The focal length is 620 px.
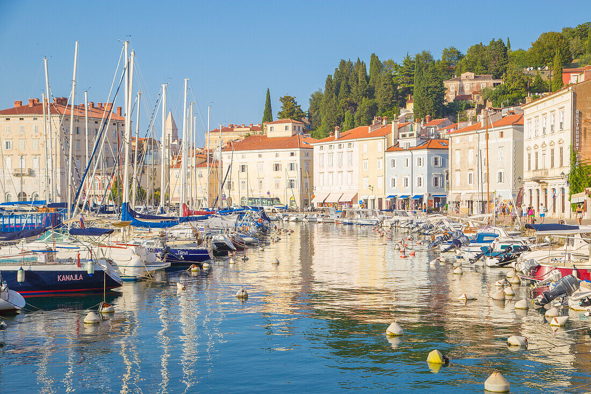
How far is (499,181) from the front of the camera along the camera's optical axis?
7700cm

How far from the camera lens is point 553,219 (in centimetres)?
5419

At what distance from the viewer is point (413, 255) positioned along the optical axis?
45.3 metres

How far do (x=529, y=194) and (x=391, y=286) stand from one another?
3982 centimetres

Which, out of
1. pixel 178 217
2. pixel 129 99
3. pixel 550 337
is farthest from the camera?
pixel 178 217

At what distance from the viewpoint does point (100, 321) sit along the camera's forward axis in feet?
73.4

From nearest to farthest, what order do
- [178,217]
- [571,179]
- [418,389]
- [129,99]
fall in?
[418,389]
[129,99]
[178,217]
[571,179]

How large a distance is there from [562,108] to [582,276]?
36.5 m

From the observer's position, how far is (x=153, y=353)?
1836 centimetres

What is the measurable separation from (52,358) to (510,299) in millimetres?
18360

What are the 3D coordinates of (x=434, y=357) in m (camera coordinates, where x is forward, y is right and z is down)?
(17.14, 3.86, 4.45)

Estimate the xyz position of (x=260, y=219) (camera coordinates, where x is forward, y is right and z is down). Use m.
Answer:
(74.25, -4.16, 2.64)

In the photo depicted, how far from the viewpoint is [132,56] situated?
37.0 metres

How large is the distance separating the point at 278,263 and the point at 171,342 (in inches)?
838

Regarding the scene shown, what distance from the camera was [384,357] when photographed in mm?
17906

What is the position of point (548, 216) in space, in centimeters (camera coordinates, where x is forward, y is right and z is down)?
(5869, 2397, 183)

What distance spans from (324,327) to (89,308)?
9.70 m

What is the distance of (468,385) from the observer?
15.3 m

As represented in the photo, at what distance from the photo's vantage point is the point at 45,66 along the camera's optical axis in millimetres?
45469

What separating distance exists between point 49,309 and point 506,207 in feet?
187

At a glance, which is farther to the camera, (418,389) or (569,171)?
(569,171)

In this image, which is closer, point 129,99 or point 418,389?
point 418,389

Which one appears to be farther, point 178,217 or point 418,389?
point 178,217
